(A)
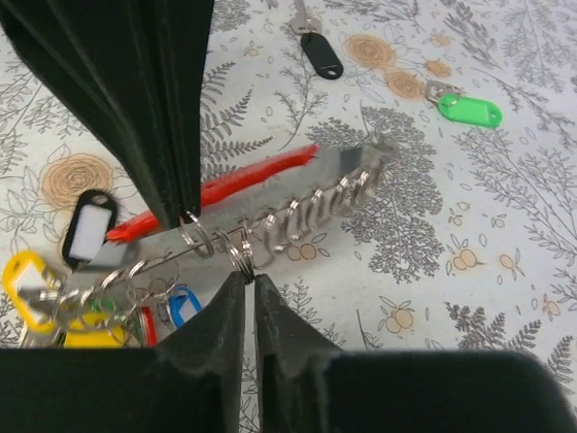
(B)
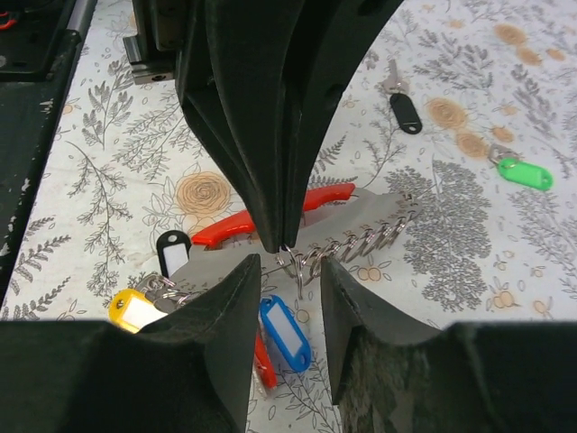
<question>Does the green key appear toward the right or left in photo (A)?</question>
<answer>right</answer>
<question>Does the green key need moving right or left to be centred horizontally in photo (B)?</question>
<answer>left</answer>
